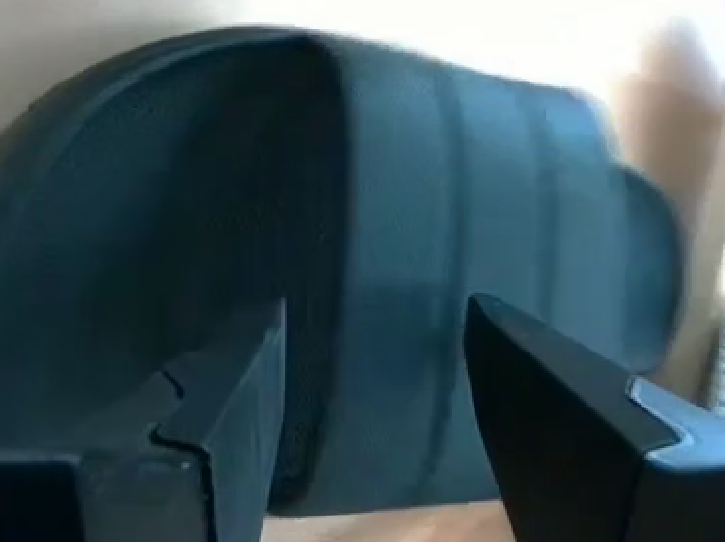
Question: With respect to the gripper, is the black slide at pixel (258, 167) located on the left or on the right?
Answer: left

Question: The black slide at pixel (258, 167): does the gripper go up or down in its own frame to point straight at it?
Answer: up

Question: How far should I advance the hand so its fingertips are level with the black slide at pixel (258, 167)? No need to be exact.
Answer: 0.02 metres

